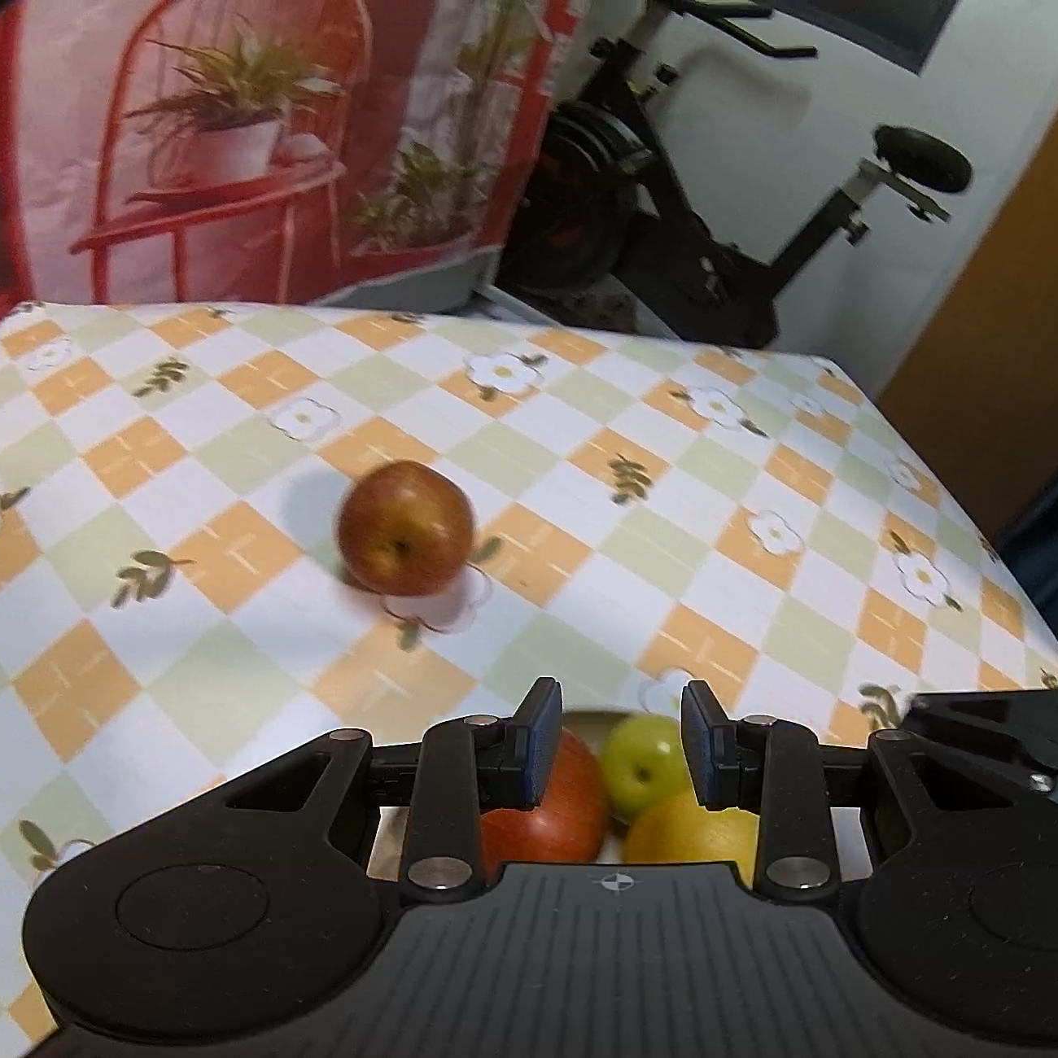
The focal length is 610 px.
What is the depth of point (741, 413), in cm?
50.8
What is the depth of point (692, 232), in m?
1.10
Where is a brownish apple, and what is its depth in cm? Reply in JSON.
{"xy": [407, 531], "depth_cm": 25.3}
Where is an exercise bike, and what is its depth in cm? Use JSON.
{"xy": [583, 225], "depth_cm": 125.1}
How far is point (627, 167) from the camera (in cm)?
110.5
